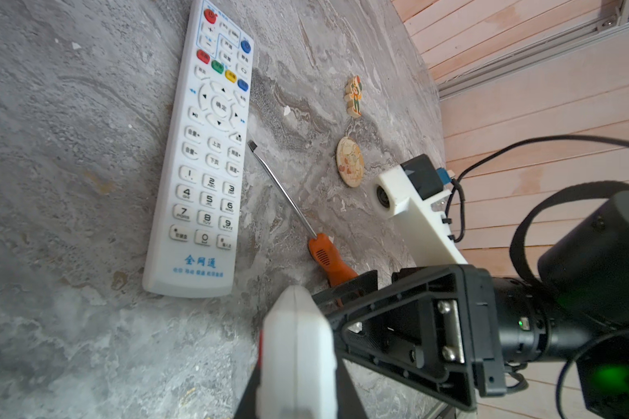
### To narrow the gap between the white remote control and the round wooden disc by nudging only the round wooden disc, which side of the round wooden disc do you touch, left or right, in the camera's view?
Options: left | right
right

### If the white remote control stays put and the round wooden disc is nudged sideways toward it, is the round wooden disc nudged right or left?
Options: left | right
left

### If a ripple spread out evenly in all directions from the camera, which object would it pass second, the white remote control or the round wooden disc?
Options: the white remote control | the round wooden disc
the round wooden disc

